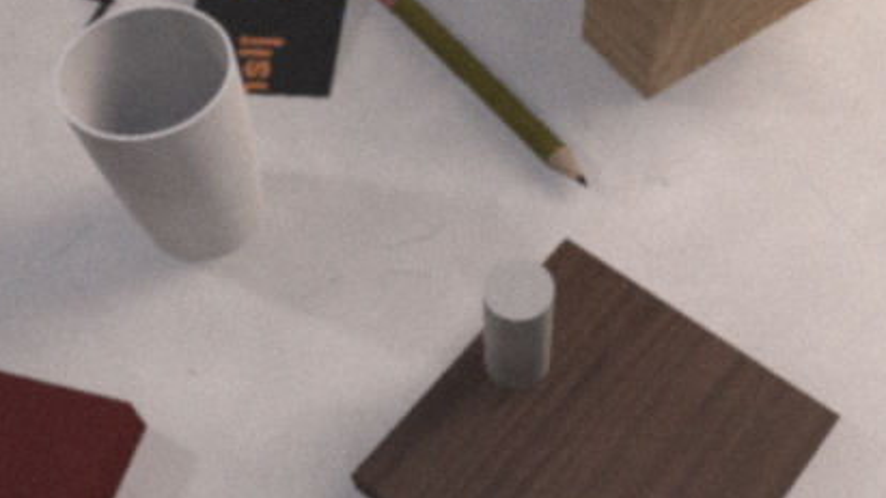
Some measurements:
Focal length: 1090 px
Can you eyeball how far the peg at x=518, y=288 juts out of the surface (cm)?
4.1 centimeters
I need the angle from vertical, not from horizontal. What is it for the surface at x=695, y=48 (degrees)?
0 deg
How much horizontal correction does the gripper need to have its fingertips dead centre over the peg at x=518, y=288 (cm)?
11.4 centimeters
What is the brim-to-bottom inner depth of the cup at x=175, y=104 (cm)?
6.5 centimeters
